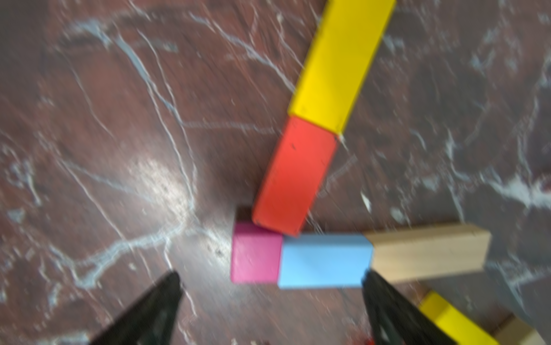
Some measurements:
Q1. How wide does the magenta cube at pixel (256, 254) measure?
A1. 29 mm

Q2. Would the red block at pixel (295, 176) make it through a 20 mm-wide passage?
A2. no

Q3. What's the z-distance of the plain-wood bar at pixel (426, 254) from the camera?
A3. 132 mm

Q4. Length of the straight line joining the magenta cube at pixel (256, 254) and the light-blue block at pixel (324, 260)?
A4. 44 mm

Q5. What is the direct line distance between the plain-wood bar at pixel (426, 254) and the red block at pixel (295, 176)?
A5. 109 mm

